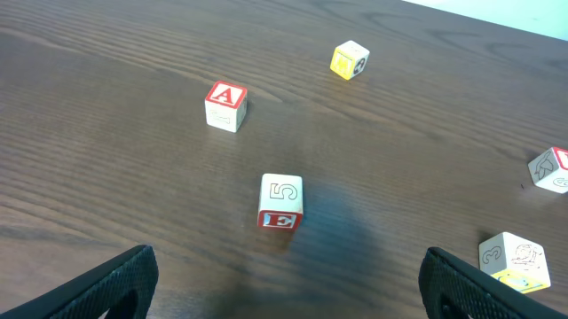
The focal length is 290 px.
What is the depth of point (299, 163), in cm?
26.2
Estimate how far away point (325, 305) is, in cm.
19.4
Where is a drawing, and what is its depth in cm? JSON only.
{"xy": [495, 251], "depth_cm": 21.6}
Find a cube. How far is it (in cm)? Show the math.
Position in the image: (225, 100)
Opposite edges: (219, 127), (231, 85)
Span in the image = sqrt((231 - 219)^2 + (127 - 85)^2) = 44 px
Real span: about 4.0 cm
Depth = focal length * real span / span in the image = 290 * 4.0 / 44 = 26.4 cm
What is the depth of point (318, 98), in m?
0.319
